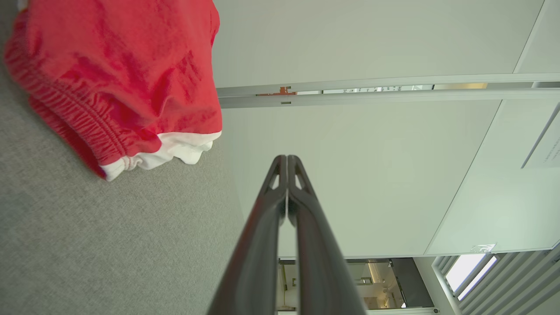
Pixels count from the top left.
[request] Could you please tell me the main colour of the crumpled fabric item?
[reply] Red
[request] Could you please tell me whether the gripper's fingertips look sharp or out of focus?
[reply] Slightly out of focus
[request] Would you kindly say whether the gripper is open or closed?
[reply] Closed
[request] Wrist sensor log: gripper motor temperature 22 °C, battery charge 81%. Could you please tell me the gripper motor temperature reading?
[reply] 22 °C
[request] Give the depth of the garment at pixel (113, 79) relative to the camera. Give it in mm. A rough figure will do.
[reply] about 124 mm
